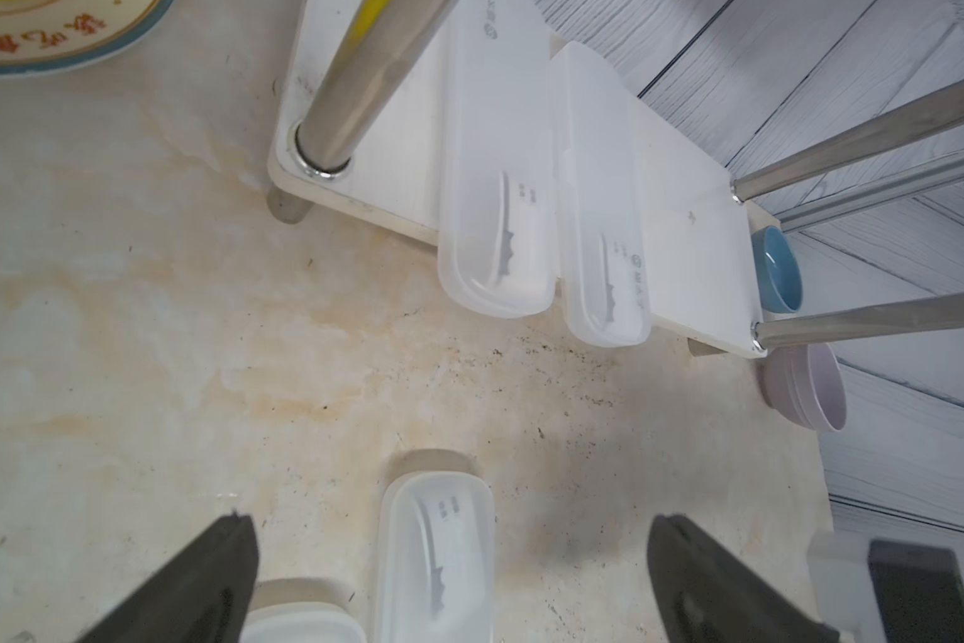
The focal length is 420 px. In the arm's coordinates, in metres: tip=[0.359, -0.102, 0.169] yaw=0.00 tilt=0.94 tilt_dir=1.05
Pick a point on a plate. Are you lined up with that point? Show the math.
Plate: at (54, 31)
Spot straight below the gripper: (268, 474)
Error right in the picture ~ -0.120 m
Error up in the picture ~ 0.184 m
Picture right, in the arm's axes = (cos(yaw), sin(yaw)) = (cos(0.00), sin(0.00)) = (1.000, 0.000)
Picture up, in the arm's axes = (-sin(yaw), cos(yaw)) = (0.000, 1.000)
Move = error right * picture right + error up * picture up = -0.120 * (1.000, 0.000) + 0.184 * (0.000, 1.000) = (-0.120, 0.184) m
Target = tip + move = (0.359, -0.102) + (-0.120, 0.184) = (0.239, 0.082) m
Distance to move = sqrt((-0.120)**2 + 0.184**2) = 0.220 m
Lined up (within 0.02 m)? 0.220 >= 0.02, so no
